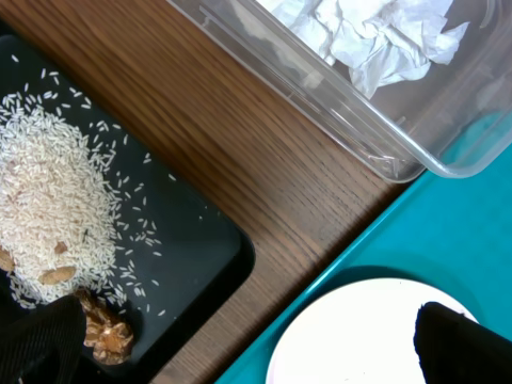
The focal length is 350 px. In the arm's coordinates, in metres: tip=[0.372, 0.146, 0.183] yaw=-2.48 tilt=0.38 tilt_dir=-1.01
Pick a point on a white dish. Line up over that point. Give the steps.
White dish: at (347, 341)
Going straight down, the gripper lands at: (241, 216)
Offset right in the image ~ 0.090 m
Offset up in the image ~ -0.106 m
Image right, in the arm's axes = (cos(yaw), sin(yaw)) = (cos(-2.48), sin(-2.48)) = (-0.789, -0.614)
Image up, in the arm's axes = (-sin(yaw), cos(yaw)) = (0.614, -0.789)
Move = offset right * image right + offset up * image up = 0.090 * (-0.789, -0.614) + (-0.106) * (0.614, -0.789) = (-0.136, 0.028) m
Goal = tip + move = (0.372, 0.146) + (-0.136, 0.028) = (0.236, 0.174) m
Length of the move = sqrt((-0.136)**2 + 0.028**2) = 0.139 m
Lined up already (within 0.02 m)? 0.139 >= 0.02, so no
